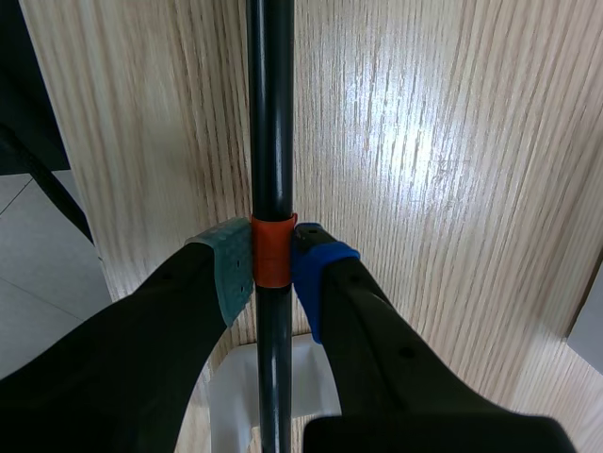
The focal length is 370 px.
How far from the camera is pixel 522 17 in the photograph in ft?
0.392

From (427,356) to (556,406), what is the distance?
25.7 cm

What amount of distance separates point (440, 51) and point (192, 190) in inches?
3.67

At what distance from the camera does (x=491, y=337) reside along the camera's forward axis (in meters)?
0.197

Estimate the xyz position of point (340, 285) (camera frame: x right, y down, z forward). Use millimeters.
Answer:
(8, 14, 86)

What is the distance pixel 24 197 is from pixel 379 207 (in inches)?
30.28

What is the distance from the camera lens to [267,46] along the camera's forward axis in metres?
0.088

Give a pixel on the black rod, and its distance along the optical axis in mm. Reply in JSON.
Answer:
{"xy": [270, 113], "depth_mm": 94}

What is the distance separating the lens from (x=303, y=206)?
0.135 meters

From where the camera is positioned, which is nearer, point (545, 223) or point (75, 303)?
point (545, 223)

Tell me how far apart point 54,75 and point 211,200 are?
56 millimetres

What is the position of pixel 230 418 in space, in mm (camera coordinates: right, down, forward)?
(-28, 70, 132)

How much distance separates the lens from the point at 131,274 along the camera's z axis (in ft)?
0.435

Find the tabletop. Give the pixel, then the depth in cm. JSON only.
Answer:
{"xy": [424, 142], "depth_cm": 13.4}

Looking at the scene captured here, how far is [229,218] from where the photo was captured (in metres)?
0.130

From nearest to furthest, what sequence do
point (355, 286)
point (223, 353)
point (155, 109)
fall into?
1. point (355, 286)
2. point (155, 109)
3. point (223, 353)

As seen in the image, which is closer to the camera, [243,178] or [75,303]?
[243,178]

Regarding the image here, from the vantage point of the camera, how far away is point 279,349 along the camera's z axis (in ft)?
0.392

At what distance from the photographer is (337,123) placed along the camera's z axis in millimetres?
123
